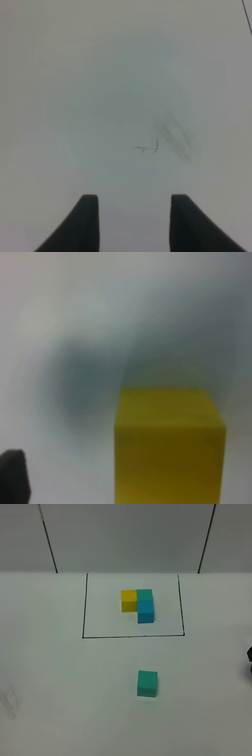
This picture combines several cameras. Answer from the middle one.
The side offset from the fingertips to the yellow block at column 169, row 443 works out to 0.01 meters right.
